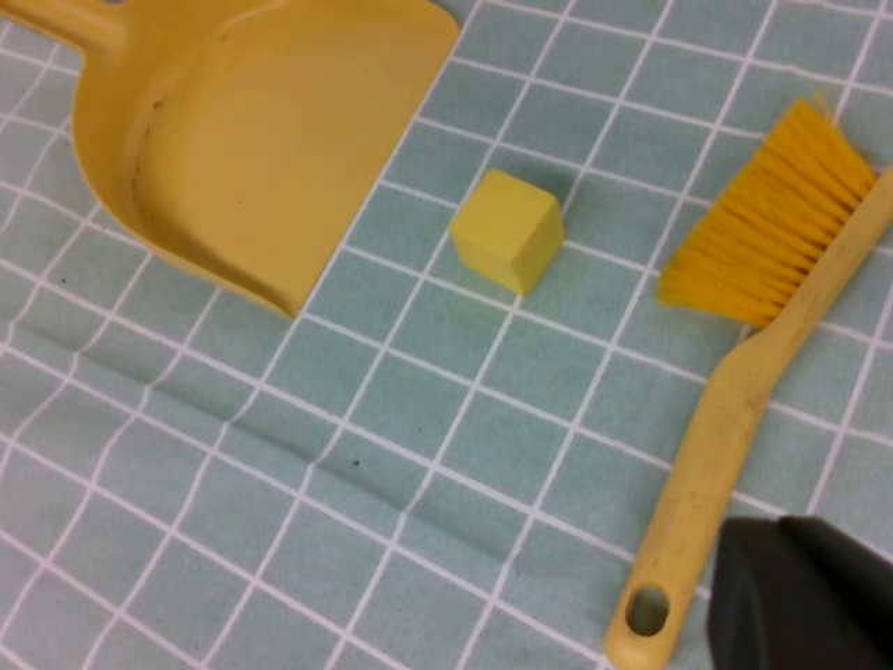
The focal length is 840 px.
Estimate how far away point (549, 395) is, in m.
0.36
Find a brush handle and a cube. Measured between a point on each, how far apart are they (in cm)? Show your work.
Brush handle: at (712, 459), depth: about 31.5 cm
Cube: at (509, 231), depth: about 35.0 cm
Gap across the image: about 11.6 cm
Depth gap = 35.0 - 31.5 = 3.5 cm
Straight-line distance = sqrt(gap across the image^2 + depth gap^2) = sqrt(11.6^2 + 3.5^2) = 12.1 cm
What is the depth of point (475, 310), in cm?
37.8
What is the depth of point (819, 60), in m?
0.39
